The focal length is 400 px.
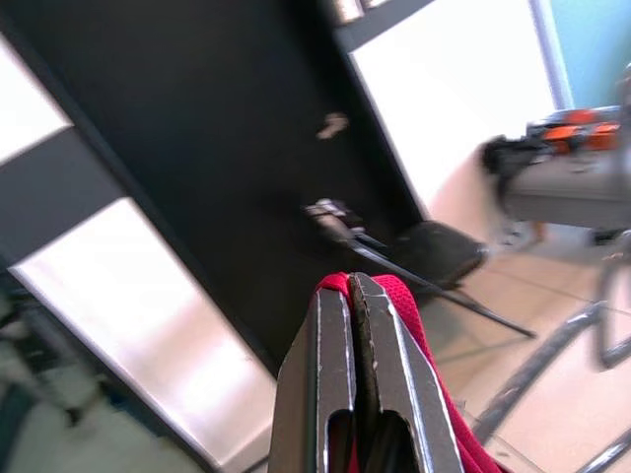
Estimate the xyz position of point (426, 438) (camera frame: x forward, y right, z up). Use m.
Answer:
(0.062, 0.017, -0.032)

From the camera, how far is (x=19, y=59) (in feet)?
3.105

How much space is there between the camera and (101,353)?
1057 mm

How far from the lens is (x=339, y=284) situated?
0.097 m

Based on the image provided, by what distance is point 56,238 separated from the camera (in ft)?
3.279

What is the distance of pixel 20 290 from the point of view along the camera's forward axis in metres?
0.970

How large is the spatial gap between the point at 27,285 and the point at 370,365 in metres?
1.153

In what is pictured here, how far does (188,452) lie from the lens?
1134 millimetres

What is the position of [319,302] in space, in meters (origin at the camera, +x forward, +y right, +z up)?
(0.088, 0.001, -0.015)

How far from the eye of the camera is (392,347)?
7.5 centimetres

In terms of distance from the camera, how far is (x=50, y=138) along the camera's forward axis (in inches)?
38.51

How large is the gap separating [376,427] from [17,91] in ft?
3.928

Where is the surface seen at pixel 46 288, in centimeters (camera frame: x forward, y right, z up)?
(99.6, -67.2, -13.8)

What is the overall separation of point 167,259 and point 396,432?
1121 mm

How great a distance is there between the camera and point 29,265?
97.6cm
